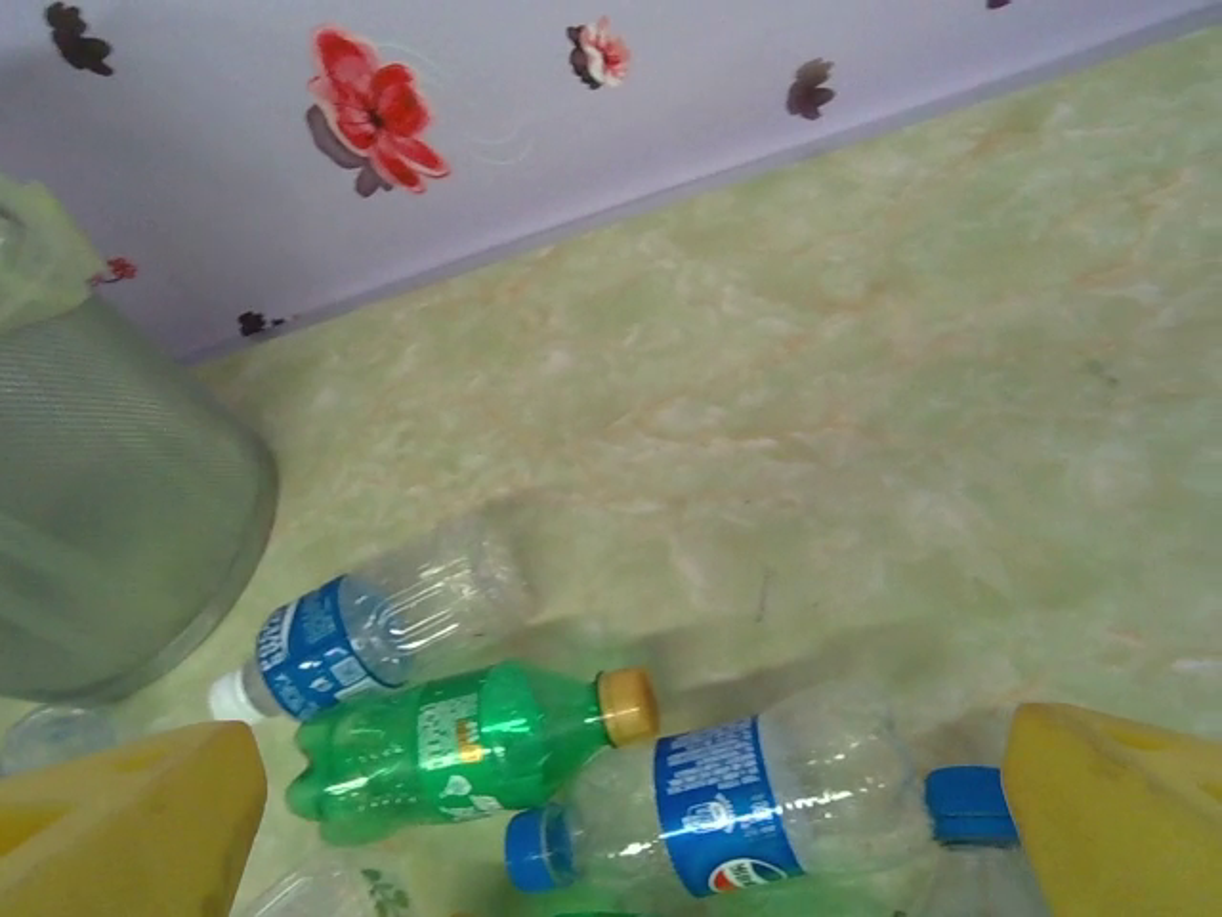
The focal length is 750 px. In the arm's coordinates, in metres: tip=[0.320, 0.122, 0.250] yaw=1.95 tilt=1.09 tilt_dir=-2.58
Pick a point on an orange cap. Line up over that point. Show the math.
Orange cap: pixel (627, 707)
Going straight down, the gripper lands at: (847, 907)
Gap right in the image ≈ -0.068 m
Gap up in the image ≈ 0.069 m
Image right, in the arm's axes = (cos(yaw), sin(yaw)) = (cos(1.95), sin(1.95)) = (-0.370, 0.929)
Image up, in the arm's axes = (-sin(yaw), cos(yaw)) = (-0.929, -0.370)
Move = gap right × image right + gap up × image up = -0.068 × (-0.370, 0.929) + 0.069 × (-0.929, -0.370) = (-0.039, -0.089) m
Target = tip + move = (0.320, 0.122) + (-0.039, -0.089) = (0.281, 0.033) m
Distance to move = √((-0.039)² + (-0.089)²) = 0.097 m
Lined up before the move (within 0.02 m)? 0.097 ≥ 0.02, so no
